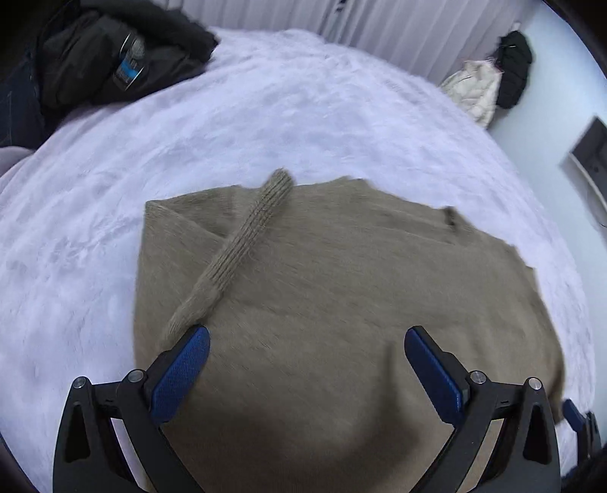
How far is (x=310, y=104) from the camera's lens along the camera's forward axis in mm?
265

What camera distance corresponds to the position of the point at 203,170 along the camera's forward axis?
170 millimetres

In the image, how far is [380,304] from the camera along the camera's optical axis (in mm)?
139

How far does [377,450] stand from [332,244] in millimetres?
131

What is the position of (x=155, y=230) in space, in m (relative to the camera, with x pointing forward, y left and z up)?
(0.115, 0.087, 0.016)

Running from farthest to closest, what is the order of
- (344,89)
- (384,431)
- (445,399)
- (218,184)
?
(344,89) > (218,184) > (384,431) > (445,399)

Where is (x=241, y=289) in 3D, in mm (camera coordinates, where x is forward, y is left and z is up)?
(119, 34, -17)

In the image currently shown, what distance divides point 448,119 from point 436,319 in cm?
61.7

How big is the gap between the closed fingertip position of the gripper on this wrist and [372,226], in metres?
0.090

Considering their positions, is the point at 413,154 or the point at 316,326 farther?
the point at 413,154

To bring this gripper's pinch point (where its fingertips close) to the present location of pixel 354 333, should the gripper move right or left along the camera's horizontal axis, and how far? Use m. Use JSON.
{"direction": "right", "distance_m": 0.027}

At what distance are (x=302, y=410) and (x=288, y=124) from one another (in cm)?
25.6

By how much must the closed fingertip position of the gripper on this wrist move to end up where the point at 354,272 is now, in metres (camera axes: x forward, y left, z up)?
(0.016, -0.031, 0.026)

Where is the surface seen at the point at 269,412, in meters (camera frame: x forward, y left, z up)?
(0.092, 0.017, -0.072)

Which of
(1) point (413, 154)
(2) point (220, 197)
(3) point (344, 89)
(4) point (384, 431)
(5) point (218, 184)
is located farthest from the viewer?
(3) point (344, 89)

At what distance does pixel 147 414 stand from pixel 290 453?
7.3 centimetres

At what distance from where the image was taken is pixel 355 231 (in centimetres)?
16.6

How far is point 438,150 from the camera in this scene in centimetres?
31.9

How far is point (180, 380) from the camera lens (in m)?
0.072

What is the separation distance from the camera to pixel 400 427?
99 millimetres

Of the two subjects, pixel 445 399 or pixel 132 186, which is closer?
pixel 445 399

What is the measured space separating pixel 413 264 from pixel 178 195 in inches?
7.35

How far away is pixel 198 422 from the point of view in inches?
3.14

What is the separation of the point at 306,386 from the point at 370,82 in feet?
2.125

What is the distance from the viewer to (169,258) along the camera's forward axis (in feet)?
0.364

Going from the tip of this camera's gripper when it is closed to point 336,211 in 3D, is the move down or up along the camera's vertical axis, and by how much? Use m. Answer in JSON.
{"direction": "up", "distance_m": 0.070}
